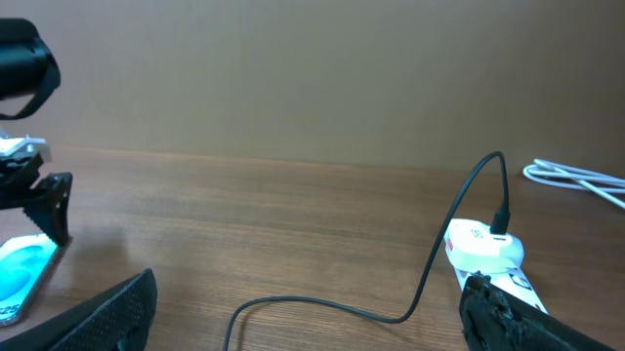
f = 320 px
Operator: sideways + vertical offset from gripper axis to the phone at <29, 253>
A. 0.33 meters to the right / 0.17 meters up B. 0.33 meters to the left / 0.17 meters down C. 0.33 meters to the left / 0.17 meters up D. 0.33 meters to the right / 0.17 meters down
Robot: B
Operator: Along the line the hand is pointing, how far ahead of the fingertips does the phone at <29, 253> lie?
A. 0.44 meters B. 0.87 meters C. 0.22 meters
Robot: C
